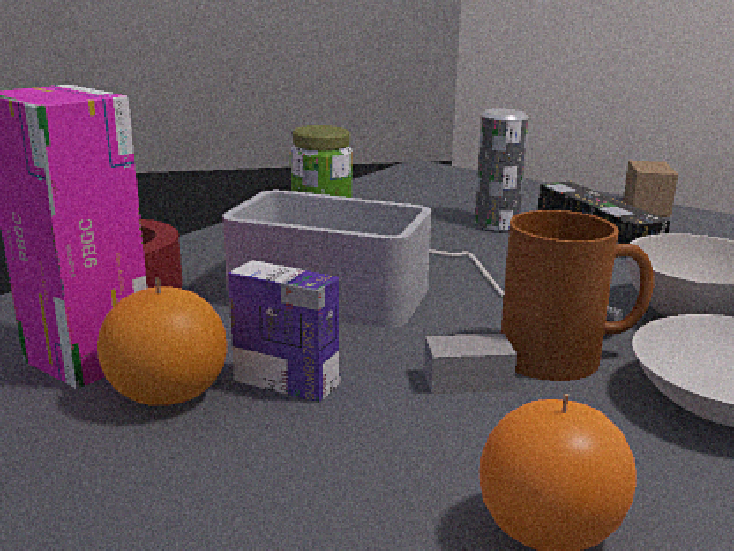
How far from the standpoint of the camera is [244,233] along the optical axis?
71.2 cm

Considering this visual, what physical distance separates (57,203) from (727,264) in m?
0.58

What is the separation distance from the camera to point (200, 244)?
0.90 m

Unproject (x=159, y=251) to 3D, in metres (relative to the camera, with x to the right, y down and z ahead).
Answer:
(-0.179, -0.020, 0.735)

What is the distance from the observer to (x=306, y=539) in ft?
1.44

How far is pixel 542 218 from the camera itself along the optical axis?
647mm

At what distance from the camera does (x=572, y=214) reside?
643 millimetres

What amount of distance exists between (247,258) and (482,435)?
0.28 metres

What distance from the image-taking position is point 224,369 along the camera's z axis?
625 millimetres

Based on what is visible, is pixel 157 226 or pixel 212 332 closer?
pixel 212 332

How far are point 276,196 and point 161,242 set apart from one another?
117 mm

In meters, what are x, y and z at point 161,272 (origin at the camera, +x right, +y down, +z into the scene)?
(-0.179, -0.002, 0.742)

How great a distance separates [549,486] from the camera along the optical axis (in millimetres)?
392

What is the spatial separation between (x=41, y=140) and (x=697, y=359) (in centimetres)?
49.0

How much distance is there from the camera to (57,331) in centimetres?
58.9
